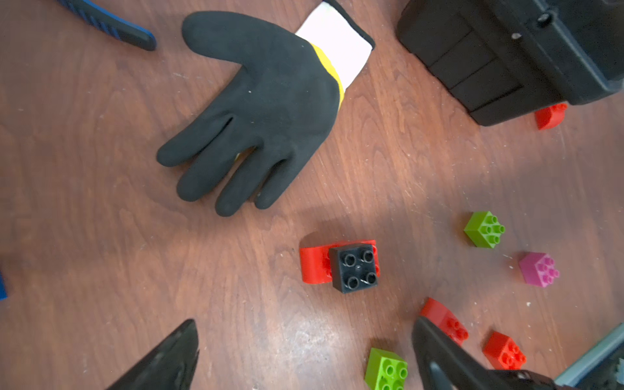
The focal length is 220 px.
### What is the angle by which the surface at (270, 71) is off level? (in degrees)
41 degrees

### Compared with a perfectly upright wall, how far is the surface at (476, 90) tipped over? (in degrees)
5 degrees

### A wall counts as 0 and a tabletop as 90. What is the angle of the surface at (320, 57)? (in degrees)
79 degrees

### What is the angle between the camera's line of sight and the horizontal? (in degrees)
71 degrees

